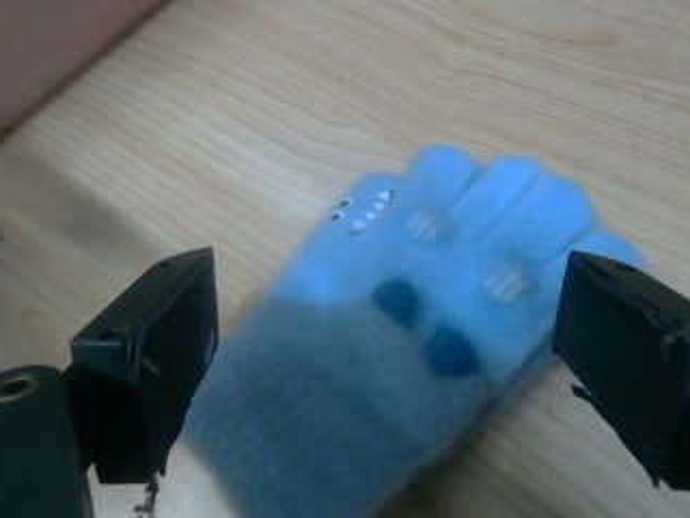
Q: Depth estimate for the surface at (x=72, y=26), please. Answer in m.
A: approx. 0.207m
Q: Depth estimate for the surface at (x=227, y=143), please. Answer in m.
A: approx. 0.192m
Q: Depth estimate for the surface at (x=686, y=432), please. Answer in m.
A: approx. 0.067m
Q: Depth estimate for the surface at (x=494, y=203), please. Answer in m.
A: approx. 0.147m
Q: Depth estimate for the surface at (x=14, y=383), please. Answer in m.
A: approx. 0.063m
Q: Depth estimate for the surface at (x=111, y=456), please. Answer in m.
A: approx. 0.069m
